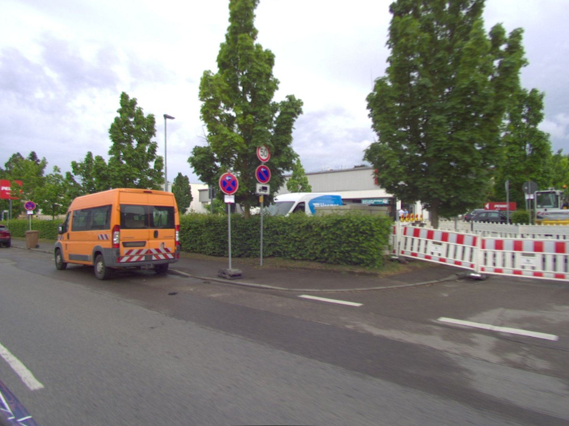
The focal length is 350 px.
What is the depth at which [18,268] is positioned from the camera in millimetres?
13158

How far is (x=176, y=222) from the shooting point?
418 inches

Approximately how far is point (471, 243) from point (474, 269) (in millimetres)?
641

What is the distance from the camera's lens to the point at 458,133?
10774mm

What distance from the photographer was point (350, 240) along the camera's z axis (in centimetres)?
1018

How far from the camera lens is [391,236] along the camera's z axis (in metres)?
10.2

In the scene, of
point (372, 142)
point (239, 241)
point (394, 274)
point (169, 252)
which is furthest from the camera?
point (239, 241)

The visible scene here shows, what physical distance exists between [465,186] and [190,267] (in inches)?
360

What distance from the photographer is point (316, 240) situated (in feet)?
35.7

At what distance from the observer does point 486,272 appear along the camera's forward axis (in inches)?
359

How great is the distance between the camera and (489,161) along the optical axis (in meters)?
10.1

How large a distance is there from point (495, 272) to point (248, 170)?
8533 mm

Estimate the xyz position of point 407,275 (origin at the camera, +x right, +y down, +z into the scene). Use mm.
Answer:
(3385, 1684, 9872)

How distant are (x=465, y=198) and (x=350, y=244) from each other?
3.53m

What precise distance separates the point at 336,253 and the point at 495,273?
4.04 m

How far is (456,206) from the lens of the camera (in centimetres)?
1122

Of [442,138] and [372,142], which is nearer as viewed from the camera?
[442,138]

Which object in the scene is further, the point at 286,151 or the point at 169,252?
the point at 286,151

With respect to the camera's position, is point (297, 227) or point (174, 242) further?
point (297, 227)

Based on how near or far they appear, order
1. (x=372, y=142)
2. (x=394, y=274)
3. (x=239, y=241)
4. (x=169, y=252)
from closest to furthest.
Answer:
(x=394, y=274) < (x=169, y=252) < (x=372, y=142) < (x=239, y=241)

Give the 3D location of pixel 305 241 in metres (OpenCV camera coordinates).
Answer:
(0.66, 0.89, 11.29)

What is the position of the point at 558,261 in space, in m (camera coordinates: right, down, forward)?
(9.45, 1.64, 12.45)

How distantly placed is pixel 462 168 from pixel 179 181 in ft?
215
